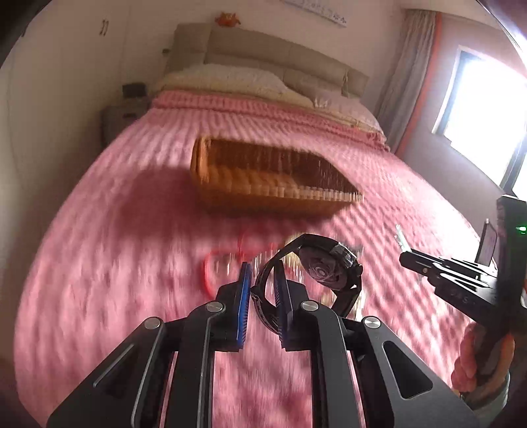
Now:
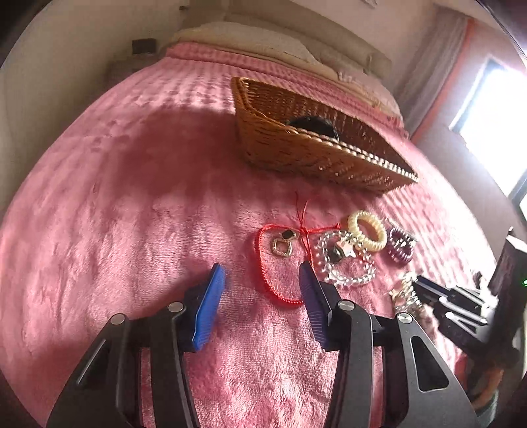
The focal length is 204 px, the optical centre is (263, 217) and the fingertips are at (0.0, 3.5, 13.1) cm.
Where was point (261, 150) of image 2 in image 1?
[211, 200]
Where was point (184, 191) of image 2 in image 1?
[161, 234]
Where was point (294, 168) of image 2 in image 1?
[239, 209]
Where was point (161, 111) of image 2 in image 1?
[146, 170]
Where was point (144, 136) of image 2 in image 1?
[134, 192]
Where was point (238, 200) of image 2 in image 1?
[195, 239]
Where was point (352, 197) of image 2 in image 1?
[294, 225]
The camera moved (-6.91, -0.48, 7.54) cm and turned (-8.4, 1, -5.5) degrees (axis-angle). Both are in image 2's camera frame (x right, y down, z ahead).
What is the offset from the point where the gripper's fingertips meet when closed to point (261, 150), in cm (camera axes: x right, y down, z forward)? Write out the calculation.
In image 1: (211, 200)
Lens distortion: small
With the camera's turn undone = (211, 200) rotated by (8.4, -1, 5.5) degrees = (209, 164)
Parallax in x = 209 - 261 = -52 px
Pixels from centre = 209 - 263 = -54 px
Depth = (focal length · move right - pixels from centre · move ahead) / parallax = (204 · (-6.91) - (-54) · 7.54) / (-52) = (-1409.64 - (-407.16)) / (-52) = -1002.48 / (-52) = 19.3 cm
Right of the camera ≈ -0.2 cm
Down from the camera ≈ -6.6 cm
From the fingertips = (right, down, depth) - fingertips = (-0.2, -6.6, 19.3) - (0.0, 3.5, 13.1) = (-0.2, -10.1, 6.2) cm
Would the fingertips close on that exact spot? no
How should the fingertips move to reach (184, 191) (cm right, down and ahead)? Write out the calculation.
In image 1: (161, 234)
Lens distortion: too large to triangulate
Depth ≈ 15.9 cm
Right of the camera ≈ -6.5 cm
Down from the camera ≈ -2.2 cm
From the fingertips = (right, down, depth) - fingertips = (-6.5, -2.2, 15.9) - (0.0, 3.5, 13.1) = (-6.5, -5.7, 2.8) cm
Would the fingertips close on that exact spot? no
